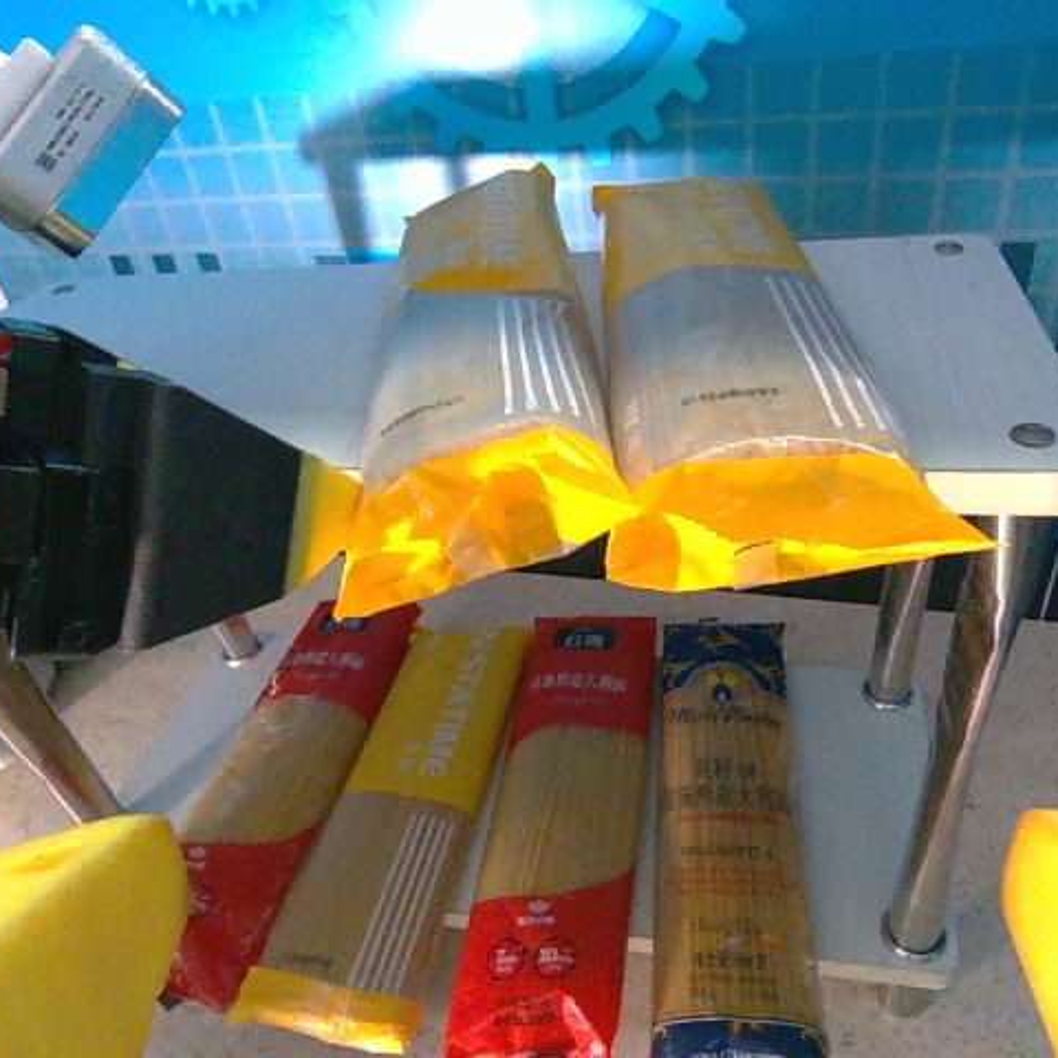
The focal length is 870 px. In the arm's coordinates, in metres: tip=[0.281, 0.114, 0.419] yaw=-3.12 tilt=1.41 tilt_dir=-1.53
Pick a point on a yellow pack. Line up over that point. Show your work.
Yellow pack: pixel (768, 472)
Spot straight below the gripper: below the image
Gap right in the image: about 0.041 m
Gap up in the image: about 0.126 m
Image right, in the arm's axes = (cos(yaw), sin(yaw)) = (cos(-3.12), sin(-3.12)) = (-1.000, -0.022)
Image up, in the arm's axes = (-sin(yaw), cos(yaw)) = (0.022, -1.000)
Move = gap right * image right + gap up * image up = 0.041 * (-1.000, -0.022) + 0.126 * (0.022, -1.000) = (-0.038, -0.127) m
Goal = tip + move = (0.281, 0.114) + (-0.038, -0.127) = (0.243, -0.013) m
Length of the move = sqrt((-0.038)^2 + (-0.127)^2) = 0.133 m
Lined up to begin with (within 0.02 m)? 0.133 >= 0.02, so no
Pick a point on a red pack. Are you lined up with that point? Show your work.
Red pack: pixel (538, 986)
Spot straight below the gripper: below the image
Gap right in the image: about -0.056 m
Gap up in the image: about 0.145 m
Image right, in the arm's axes = (cos(yaw), sin(yaw)) = (cos(-3.12), sin(-3.12)) = (-1.000, -0.022)
Image up, in the arm's axes = (-sin(yaw), cos(yaw)) = (0.022, -1.000)
Move = gap right * image right + gap up * image up = -0.056 * (-1.000, -0.022) + 0.145 * (0.022, -1.000) = (0.059, -0.144) m
Goal = tip + move = (0.281, 0.114) + (0.059, -0.144) = (0.340, -0.030) m
Length of the move = sqrt(0.059^2 + (-0.144)^2) = 0.156 m
Lined up (within 0.02 m)? 0.156 >= 0.02, so no
